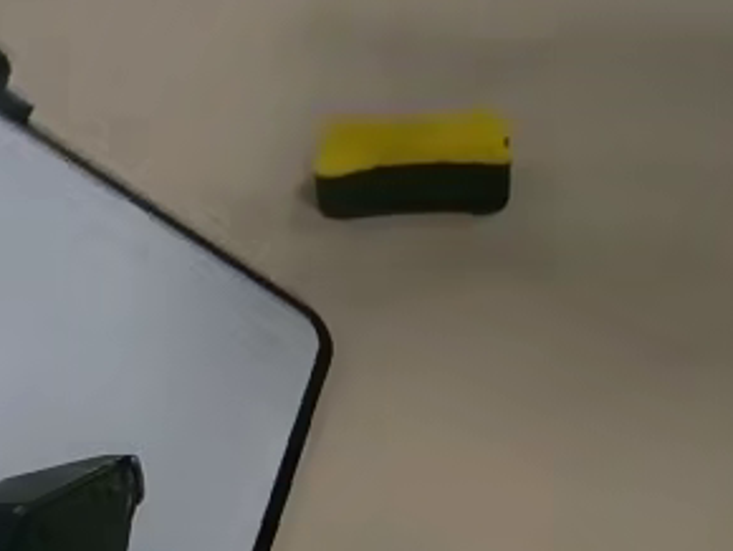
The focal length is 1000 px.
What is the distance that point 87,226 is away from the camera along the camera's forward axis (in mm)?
268

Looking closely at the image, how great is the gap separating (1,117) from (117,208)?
0.038 m

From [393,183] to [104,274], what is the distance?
12.8cm

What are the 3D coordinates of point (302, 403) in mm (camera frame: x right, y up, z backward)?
(-18, -37, -285)

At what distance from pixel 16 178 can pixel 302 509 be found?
0.114m

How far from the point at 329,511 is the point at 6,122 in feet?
0.443

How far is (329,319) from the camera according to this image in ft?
1.075

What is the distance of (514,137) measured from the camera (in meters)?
0.402

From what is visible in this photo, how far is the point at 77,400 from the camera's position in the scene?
9.07 inches

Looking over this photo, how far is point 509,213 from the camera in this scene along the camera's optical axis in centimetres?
36.6

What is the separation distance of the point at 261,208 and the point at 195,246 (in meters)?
0.091

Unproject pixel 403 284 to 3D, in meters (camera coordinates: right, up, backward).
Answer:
(0.013, -0.003, -0.341)

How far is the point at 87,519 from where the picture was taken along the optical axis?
0.288 ft

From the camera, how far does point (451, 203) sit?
363 mm

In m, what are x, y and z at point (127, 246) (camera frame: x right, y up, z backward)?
(-0.064, 0.007, -0.272)

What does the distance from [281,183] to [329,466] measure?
144 mm

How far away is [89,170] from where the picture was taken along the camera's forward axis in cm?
28.2

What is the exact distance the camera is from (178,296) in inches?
10.70
